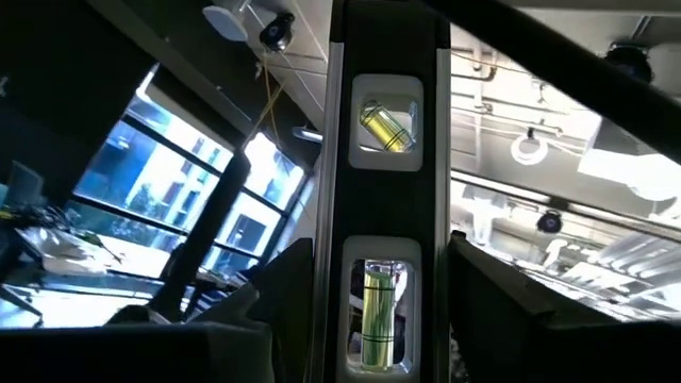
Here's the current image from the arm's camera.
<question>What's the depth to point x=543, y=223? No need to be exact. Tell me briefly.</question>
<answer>420 cm or so.</answer>
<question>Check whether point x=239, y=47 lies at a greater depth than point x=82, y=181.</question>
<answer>yes</answer>
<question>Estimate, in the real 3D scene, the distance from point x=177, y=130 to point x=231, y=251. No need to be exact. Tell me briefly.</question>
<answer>Straight line: 181 cm.</answer>
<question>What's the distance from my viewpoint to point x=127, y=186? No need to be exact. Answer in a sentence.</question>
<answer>Its depth is about 321 cm.</answer>
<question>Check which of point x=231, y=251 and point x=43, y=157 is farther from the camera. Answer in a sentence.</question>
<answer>It would be point x=231, y=251.</answer>
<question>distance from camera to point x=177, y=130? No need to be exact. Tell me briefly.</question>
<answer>338 cm, roughly.</answer>
